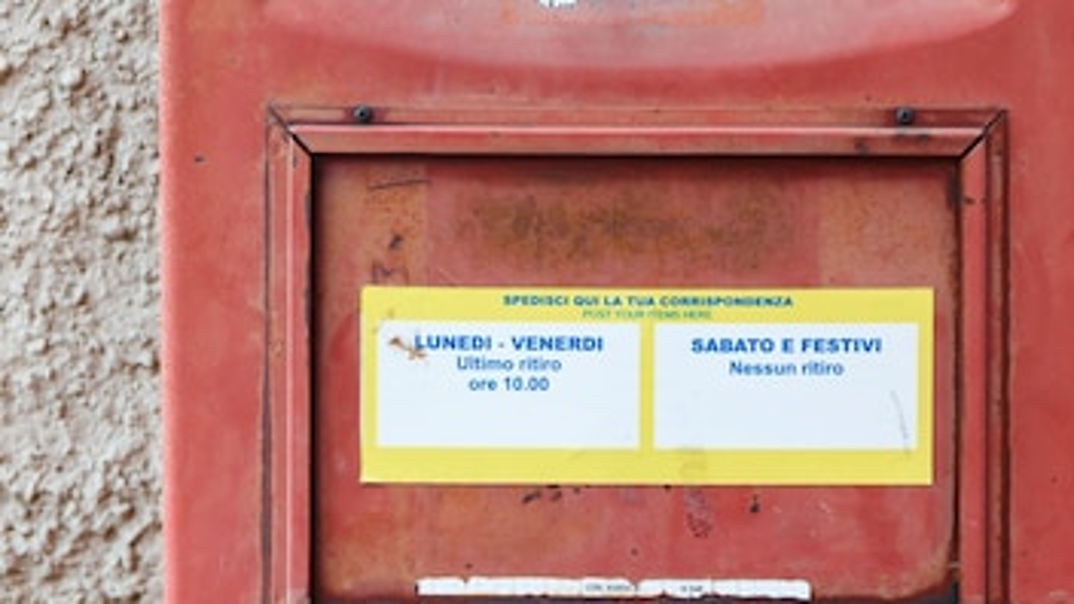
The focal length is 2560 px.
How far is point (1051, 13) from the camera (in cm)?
105.7
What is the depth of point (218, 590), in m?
1.07
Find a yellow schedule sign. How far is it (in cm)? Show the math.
Location: (648, 385)
Opposite edges: (367, 385), (929, 385)
Size in pixels = 929 - 367 = 562 px
True size ≈ 23.3 cm
Depth = focal length × true size / size in pixels = 2560 × 23.3 / 562 = 106.1 cm
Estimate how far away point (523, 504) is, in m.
1.06
